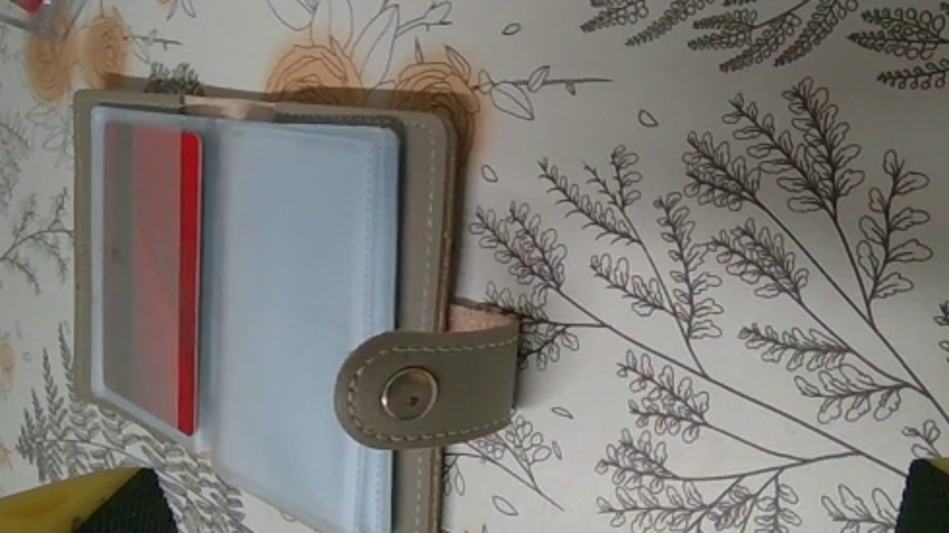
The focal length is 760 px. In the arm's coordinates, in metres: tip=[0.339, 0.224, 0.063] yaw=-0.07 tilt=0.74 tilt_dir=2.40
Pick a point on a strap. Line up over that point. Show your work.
Strap: at (411, 396)
Where the gripper would land: (700, 407)
Offset right in the picture ~ -0.043 m
Offset up in the picture ~ 0.002 m
Picture right, in the arm's axes = (cos(yaw), sin(yaw)) = (cos(-0.07), sin(-0.07)) = (0.998, -0.070)
Picture up, in the arm's axes = (-sin(yaw), cos(yaw)) = (0.070, 0.998)
Move = offset right * picture right + offset up * picture up = -0.043 * (0.998, -0.070) + 0.002 * (0.070, 0.998) = (-0.043, 0.005) m
Target = tip + move = (0.339, 0.224) + (-0.043, 0.005) = (0.296, 0.229) m
Distance to move = sqrt((-0.043)**2 + 0.005**2) = 0.043 m
Lined up already (within 0.02 m)? 0.043 >= 0.02, so no
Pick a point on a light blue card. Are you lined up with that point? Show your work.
Light blue card: at (301, 299)
Where the gripper would land: (700, 407)
Offset right in the picture ~ -0.095 m
Offset up in the picture ~ 0.015 m
Picture right, in the arm's axes = (cos(yaw), sin(yaw)) = (cos(-0.07), sin(-0.07)) = (0.998, -0.070)
Picture up, in the arm's axes = (-sin(yaw), cos(yaw)) = (0.070, 0.998)
Move = offset right * picture right + offset up * picture up = -0.095 * (0.998, -0.070) + 0.015 * (0.070, 0.998) = (-0.094, 0.022) m
Target = tip + move = (0.339, 0.224) + (-0.094, 0.022) = (0.245, 0.246) m
Distance to move = sqrt((-0.094)**2 + 0.022**2) = 0.097 m
Lined up (within 0.02 m)? 0.097 >= 0.02, so no
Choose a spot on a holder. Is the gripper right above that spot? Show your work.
Holder: at (272, 328)
Where the gripper would land: (700, 407)
Offset right in the picture ~ -0.107 m
Offset up in the picture ~ 0.008 m
Picture right, in the arm's axes = (cos(yaw), sin(yaw)) = (cos(-0.07), sin(-0.07)) = (0.998, -0.070)
Picture up, in the arm's axes = (-sin(yaw), cos(yaw)) = (0.070, 0.998)
Move = offset right * picture right + offset up * picture up = -0.107 * (0.998, -0.070) + 0.008 * (0.070, 0.998) = (-0.106, 0.015) m
Target = tip + move = (0.339, 0.224) + (-0.106, 0.015) = (0.233, 0.239) m
Distance to move = sqrt((-0.106)**2 + 0.015**2) = 0.107 m
Lined up (within 0.02 m)? 0.107 >= 0.02, so no
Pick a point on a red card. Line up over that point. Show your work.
Red card: at (155, 270)
Where the gripper would land: (700, 407)
Offset right in the picture ~ -0.160 m
Offset up in the picture ~ 0.020 m
Picture right, in the arm's axes = (cos(yaw), sin(yaw)) = (cos(-0.07), sin(-0.07)) = (0.998, -0.070)
Picture up, in the arm's axes = (-sin(yaw), cos(yaw)) = (0.070, 0.998)
Move = offset right * picture right + offset up * picture up = -0.160 * (0.998, -0.070) + 0.020 * (0.070, 0.998) = (-0.158, 0.031) m
Target = tip + move = (0.339, 0.224) + (-0.158, 0.031) = (0.181, 0.255) m
Distance to move = sqrt((-0.158)**2 + 0.031**2) = 0.161 m
Lined up already (within 0.02 m)? 0.161 >= 0.02, so no
